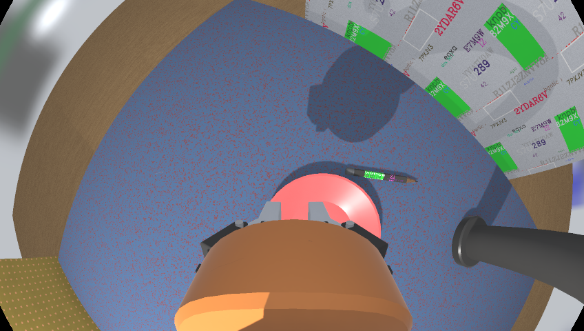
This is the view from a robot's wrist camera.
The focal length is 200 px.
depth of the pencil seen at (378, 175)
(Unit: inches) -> Its depth is about 10.1 in.
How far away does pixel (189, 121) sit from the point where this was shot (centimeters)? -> It's about 28.9 cm away.
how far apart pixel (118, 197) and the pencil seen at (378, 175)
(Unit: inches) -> 16.9 in or so.
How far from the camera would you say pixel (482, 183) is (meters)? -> About 0.259 m.
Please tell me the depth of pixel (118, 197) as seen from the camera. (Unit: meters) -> Around 0.264 m.
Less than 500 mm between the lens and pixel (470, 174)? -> yep
